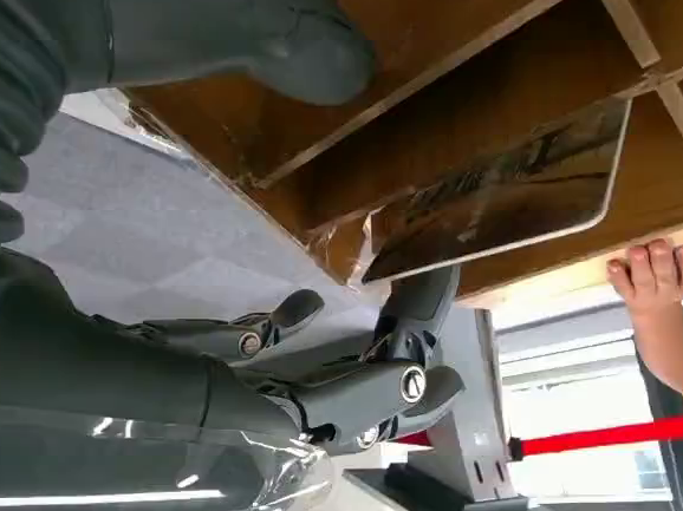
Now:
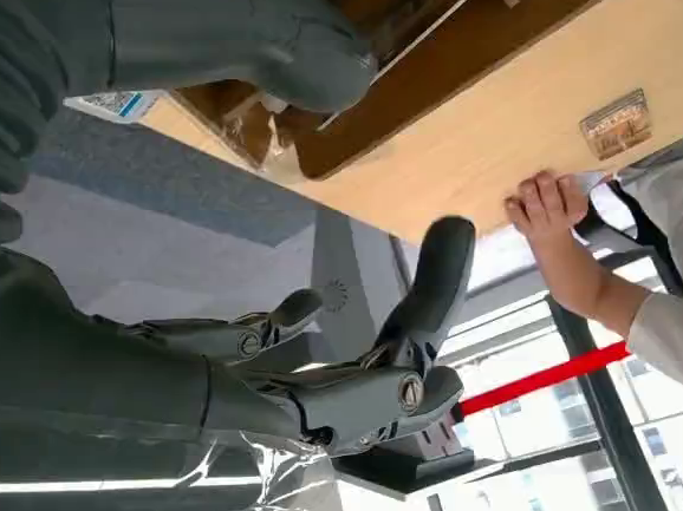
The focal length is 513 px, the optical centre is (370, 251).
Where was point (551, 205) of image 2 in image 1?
[662, 276]
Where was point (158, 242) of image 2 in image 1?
[246, 226]
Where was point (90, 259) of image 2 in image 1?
[182, 232]
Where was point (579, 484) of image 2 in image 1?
out of view
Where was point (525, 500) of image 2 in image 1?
out of view
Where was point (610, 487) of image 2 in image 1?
out of view
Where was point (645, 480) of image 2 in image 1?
out of view
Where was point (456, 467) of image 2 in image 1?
out of view
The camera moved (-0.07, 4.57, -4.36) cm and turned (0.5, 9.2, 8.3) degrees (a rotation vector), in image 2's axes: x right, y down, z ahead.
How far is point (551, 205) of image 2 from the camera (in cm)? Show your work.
Same point in image 1: (662, 276)
Lens distortion: small
Without the rotation = (662, 276) rotated by (-0.5, -9.2, -8.3) degrees = (562, 245)
Parallax in y = 245 - 205 = 40 px
Pixels from centre = 245 - 251 = -6 px
Depth = (focal length * move down - pixels from centre * move ahead) / parallax = (513 * 4.57 - (-6) * (-4.36)) / 40 = (2344.41 - 26.16) / 40 = 2318.25 / 40 = 58.0 cm
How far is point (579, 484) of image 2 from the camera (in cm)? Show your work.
Same point in image 1: out of view, so can't triangulate
Depth ~ 330.7 cm
